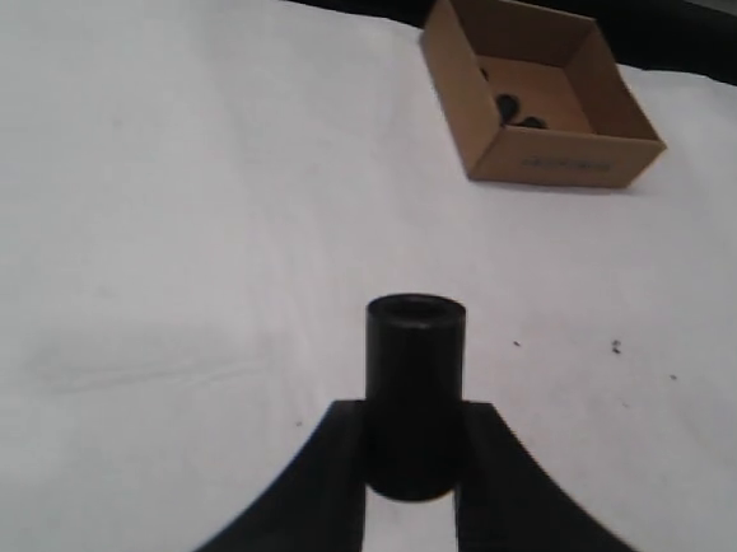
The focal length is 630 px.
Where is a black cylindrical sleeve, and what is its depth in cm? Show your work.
Location: (416, 380)
Edge pixels: (413, 294), (413, 501)
Apparent size = 501 - 294 = 207 px
Physical size ≈ 3.9 cm
Distance from the camera = focal length × physical size / apparent size = 630 × 3.9 / 207 = 11.9 cm
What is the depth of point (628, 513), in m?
0.334
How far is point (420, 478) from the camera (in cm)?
11.1
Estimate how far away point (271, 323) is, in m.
0.314
